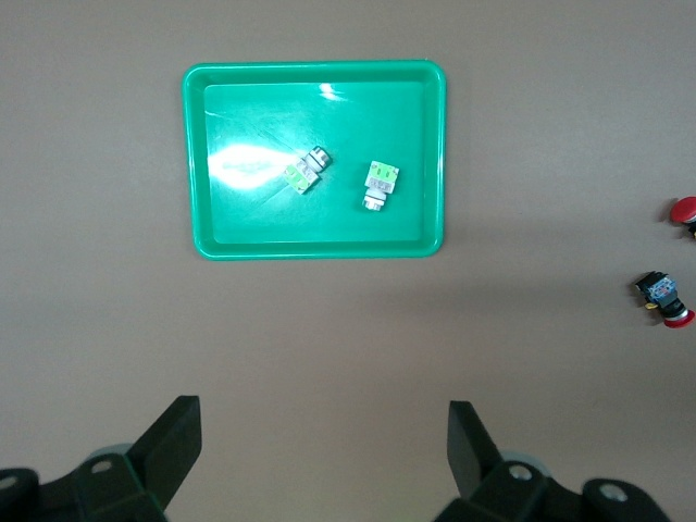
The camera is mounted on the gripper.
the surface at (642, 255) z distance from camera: 60.3 cm
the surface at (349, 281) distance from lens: 60.4 cm
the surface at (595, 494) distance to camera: 9.6 cm
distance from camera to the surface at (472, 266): 60.3 cm
